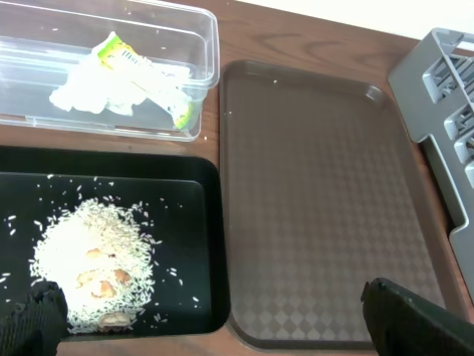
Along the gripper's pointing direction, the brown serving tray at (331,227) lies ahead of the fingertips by 27.5 cm.
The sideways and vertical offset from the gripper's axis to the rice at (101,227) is 11.7 cm left and 12.4 cm down.
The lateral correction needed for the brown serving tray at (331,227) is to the right.
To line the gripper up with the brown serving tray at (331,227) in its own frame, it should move 15.1 cm right and 16.2 cm down.
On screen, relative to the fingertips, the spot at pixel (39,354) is lower.
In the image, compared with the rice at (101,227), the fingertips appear lower.
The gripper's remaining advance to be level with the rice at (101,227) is 21.8 cm.
